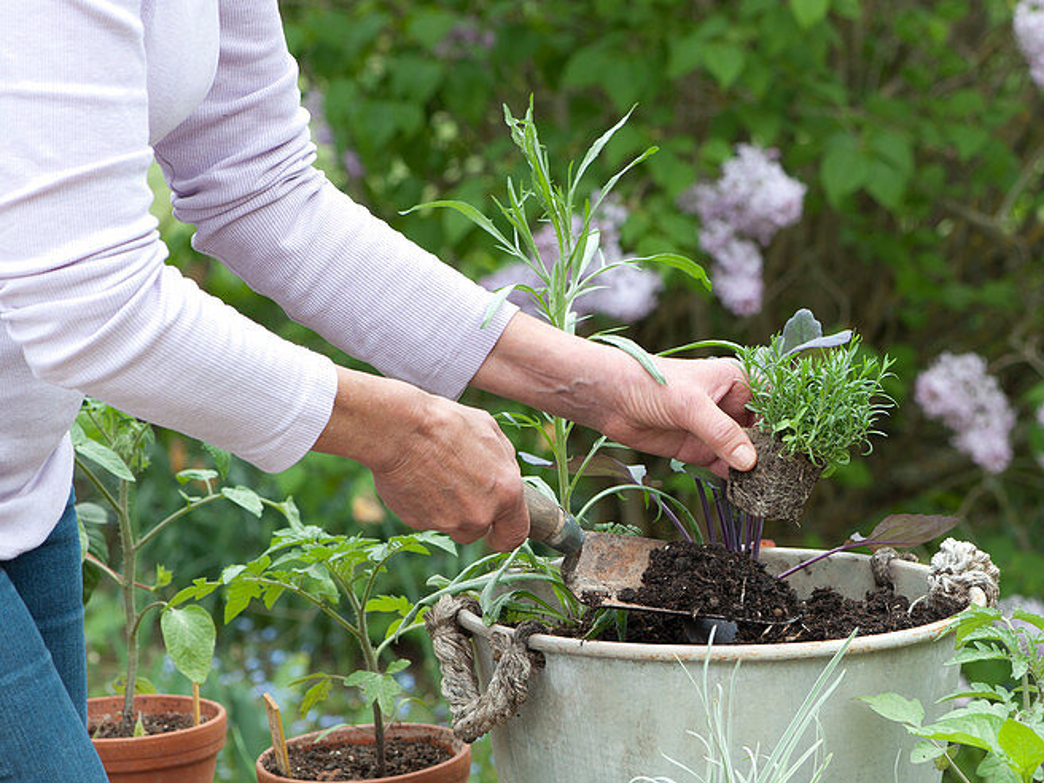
Estimate depth: the garden trowel at [607, 562].
Options: 1.51 m | 3.16 m
Answer:
1.51 m
